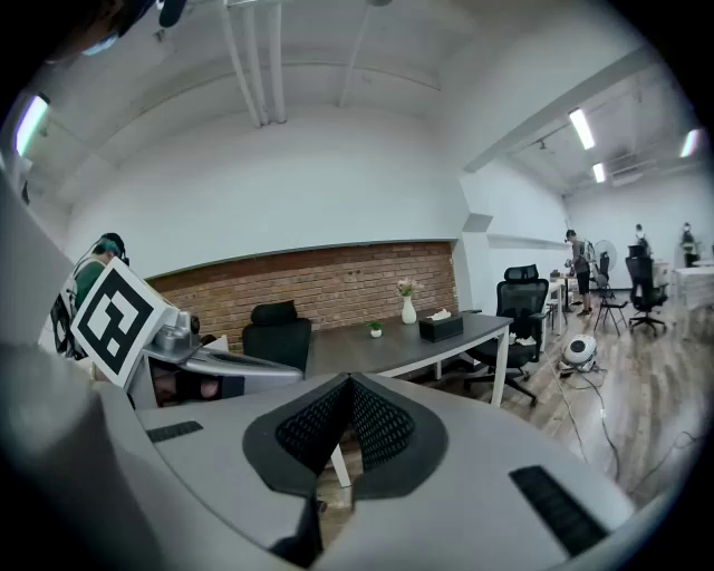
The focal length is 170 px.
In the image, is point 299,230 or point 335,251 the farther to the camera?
point 335,251

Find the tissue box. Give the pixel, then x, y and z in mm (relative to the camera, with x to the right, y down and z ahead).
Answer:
(441, 326), at (432, 175, 765)

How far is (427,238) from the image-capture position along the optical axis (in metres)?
1.454

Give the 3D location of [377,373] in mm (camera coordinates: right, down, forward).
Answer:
(94, 320, 613)

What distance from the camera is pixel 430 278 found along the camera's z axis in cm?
160.3

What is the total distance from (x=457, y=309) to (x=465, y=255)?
0.587 metres

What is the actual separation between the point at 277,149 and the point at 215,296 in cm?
137.8

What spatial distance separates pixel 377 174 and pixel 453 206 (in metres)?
0.840

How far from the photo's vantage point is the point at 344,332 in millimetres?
1191

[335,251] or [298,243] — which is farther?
[335,251]

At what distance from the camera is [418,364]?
25.82 inches

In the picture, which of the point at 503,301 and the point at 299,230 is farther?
the point at 503,301

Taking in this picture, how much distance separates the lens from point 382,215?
1.359m

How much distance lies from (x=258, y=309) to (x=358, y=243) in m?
0.923

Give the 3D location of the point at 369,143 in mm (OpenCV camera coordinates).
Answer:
(163, -1469, 1356)

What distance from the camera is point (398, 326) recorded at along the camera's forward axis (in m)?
1.164

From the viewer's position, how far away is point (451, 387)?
1.363 metres

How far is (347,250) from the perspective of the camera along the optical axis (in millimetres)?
1424
